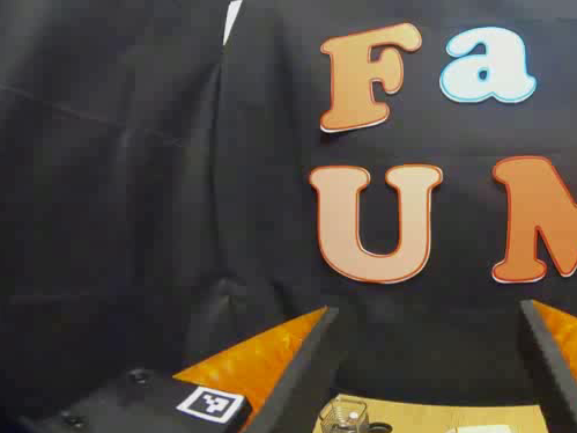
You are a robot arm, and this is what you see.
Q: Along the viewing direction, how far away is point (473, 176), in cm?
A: 68.2cm
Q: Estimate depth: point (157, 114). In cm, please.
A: 82.4cm
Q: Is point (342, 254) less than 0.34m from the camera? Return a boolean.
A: false
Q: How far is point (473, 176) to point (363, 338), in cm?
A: 48.6cm
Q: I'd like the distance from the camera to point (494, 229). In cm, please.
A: 65.6cm
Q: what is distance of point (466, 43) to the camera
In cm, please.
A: 70.5cm
